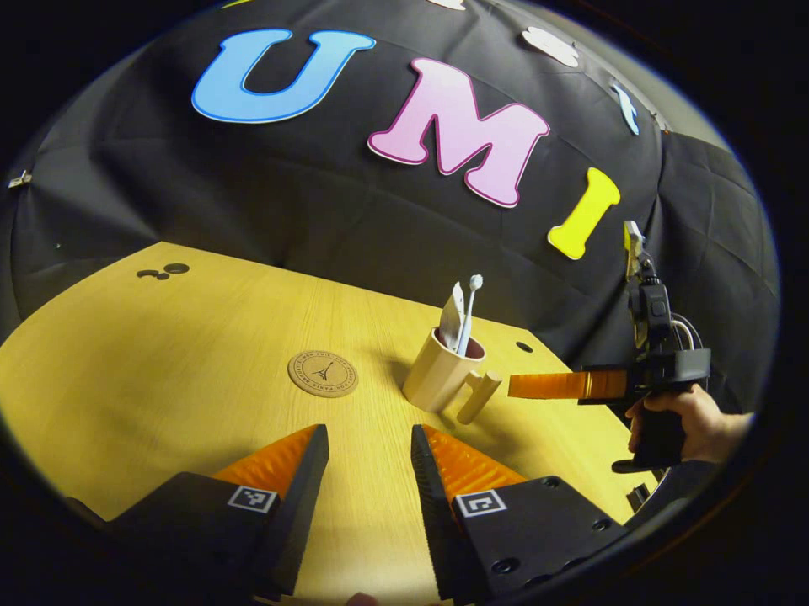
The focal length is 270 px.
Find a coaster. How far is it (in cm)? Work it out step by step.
Location: (322, 373)
Edge pixels: (288, 369), (356, 378)
Apparent size = √((356 - 288)² + (378 - 369)²) = 69 px
Physical size ≈ 8.7 cm
Depth = focal length × physical size / apparent size = 270 × 8.7 / 69 = 34.0 cm
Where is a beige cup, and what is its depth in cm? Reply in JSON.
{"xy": [442, 369], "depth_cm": 29.5}
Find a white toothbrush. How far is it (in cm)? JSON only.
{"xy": [464, 335], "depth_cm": 29.2}
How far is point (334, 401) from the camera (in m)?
0.29
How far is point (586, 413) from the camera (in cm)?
41.4
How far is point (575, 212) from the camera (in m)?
0.53
